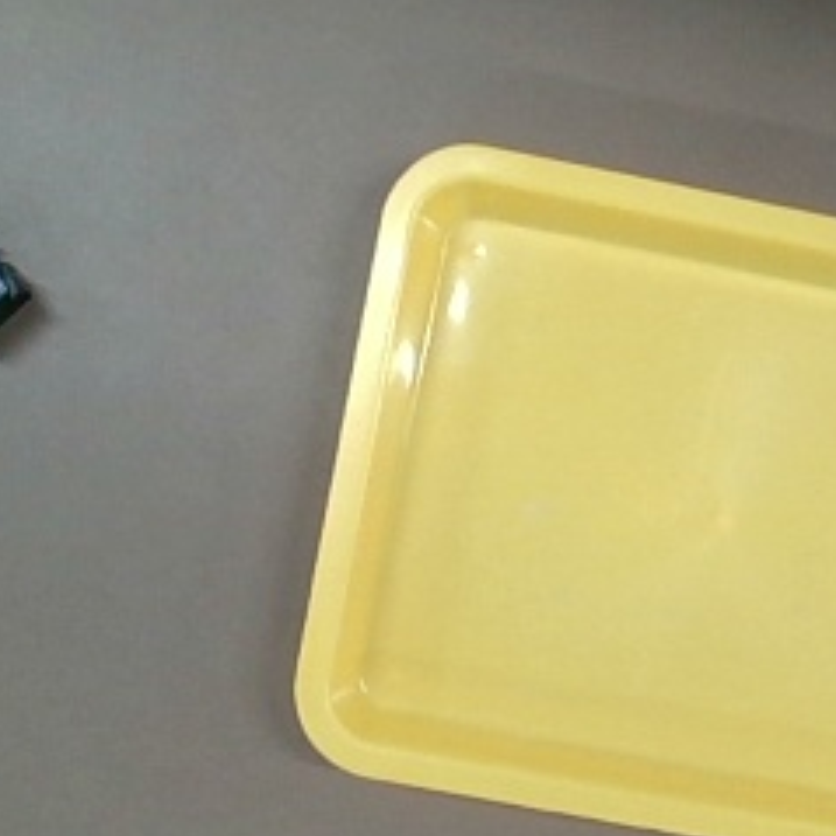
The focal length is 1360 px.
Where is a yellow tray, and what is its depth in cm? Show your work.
Pixel: (736, 501)
Endpoints: (667, 830), (787, 212)
Size in pixels = √((787 − 667)² + (830 − 212)²) = 630 px
Physical size ≈ 26.8 cm
Depth = focal length × physical size ÷ size in pixels = 1360 × 26.8 ÷ 630 = 57.9 cm
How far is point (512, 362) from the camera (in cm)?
58.5
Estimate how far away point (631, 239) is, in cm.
58.4
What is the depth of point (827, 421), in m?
0.59
